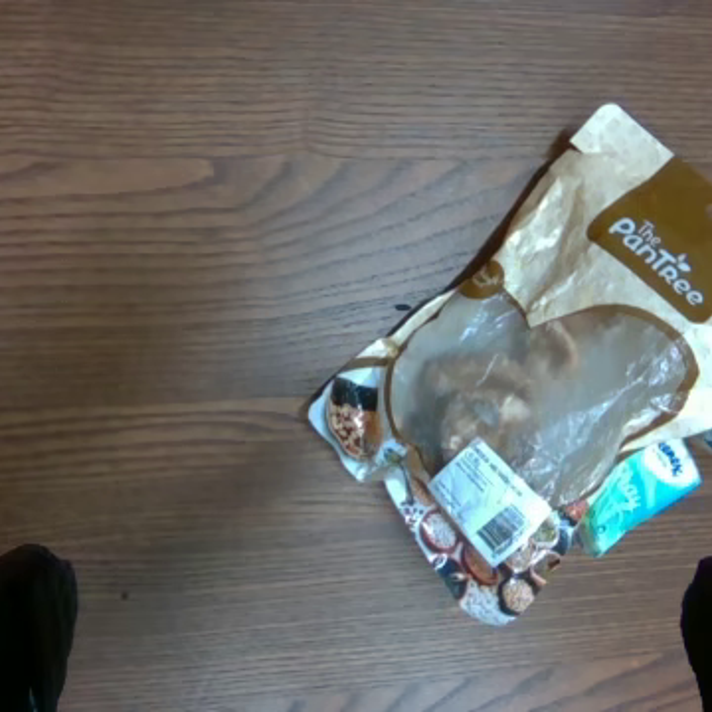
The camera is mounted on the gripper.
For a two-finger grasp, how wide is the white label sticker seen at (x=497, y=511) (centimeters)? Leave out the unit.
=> 4.9
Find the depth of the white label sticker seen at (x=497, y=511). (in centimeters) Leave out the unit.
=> 29.1
